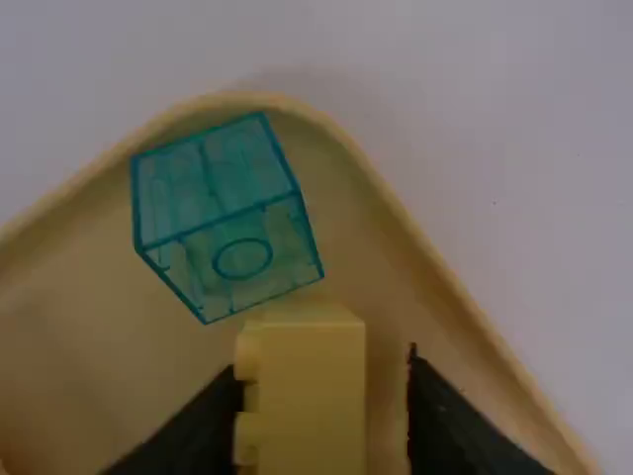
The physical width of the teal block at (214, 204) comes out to 3.3 centimeters.
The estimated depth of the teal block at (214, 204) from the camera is 7.6 centimeters.
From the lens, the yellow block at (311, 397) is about 7.1 centimeters away.
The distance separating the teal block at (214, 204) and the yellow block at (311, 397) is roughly 4.1 centimeters.
